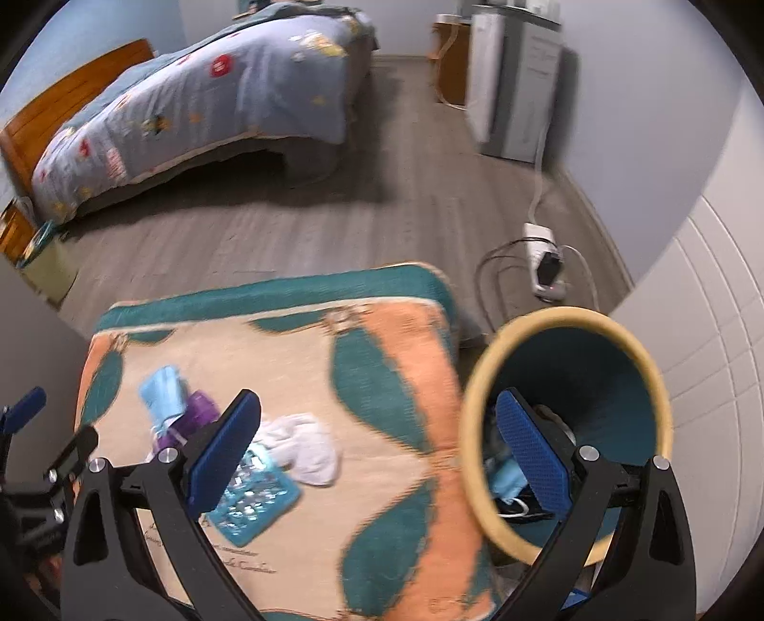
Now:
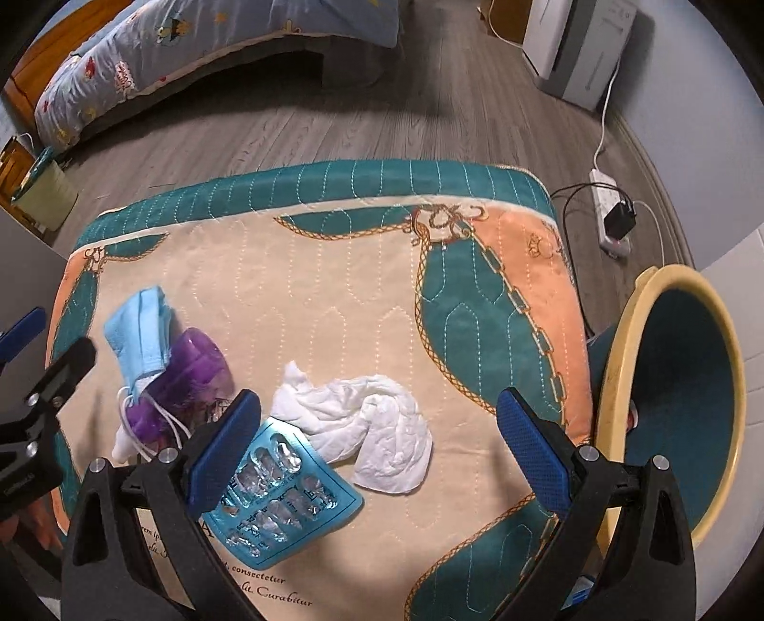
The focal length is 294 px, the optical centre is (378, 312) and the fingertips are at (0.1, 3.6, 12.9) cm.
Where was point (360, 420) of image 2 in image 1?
[295, 438]
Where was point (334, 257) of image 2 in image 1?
[280, 345]
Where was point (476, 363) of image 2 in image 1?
[365, 404]
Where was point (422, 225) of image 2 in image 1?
[330, 322]
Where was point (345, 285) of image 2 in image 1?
[287, 363]
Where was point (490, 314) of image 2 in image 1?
[373, 373]
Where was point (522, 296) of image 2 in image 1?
[395, 360]
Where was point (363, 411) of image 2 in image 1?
[296, 433]
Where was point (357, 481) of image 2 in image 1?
[295, 477]
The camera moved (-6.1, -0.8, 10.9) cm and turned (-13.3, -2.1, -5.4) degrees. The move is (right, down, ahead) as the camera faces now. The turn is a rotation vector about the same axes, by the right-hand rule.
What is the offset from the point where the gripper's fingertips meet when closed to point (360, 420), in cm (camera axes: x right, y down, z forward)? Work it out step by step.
In image 1: (295, 438)
Lens distortion: too large to triangulate
Estimated depth ≈ 13.6 cm
Right of the camera ≈ -0.9 cm
Down from the camera ≈ 5.2 cm
From the fingertips = (right, down, depth) - fingertips = (-0.9, 5.2, 13.6) - (0.1, 3.6, 12.9) = (-1.0, 1.6, 0.7) cm
Between the fingers? maybe
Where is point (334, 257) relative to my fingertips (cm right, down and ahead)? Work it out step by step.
In image 1: (280, 345)
Lens distortion: too large to triangulate
Estimated depth ≈ 17.7 cm
Right of the camera = (x - centre x) · depth / focal length = (334 - 378) · 17.7 / 294 = -2.6 cm
Down from the camera = (y - centre y) · depth / focal length = (257 - 312) · 17.7 / 294 = -3.3 cm
From the fingertips = (right, down, depth) - fingertips = (-2.6, -3.3, 17.7) - (0.1, 3.6, 12.9) = (-2.7, -6.9, 4.8) cm
Between the fingers? no
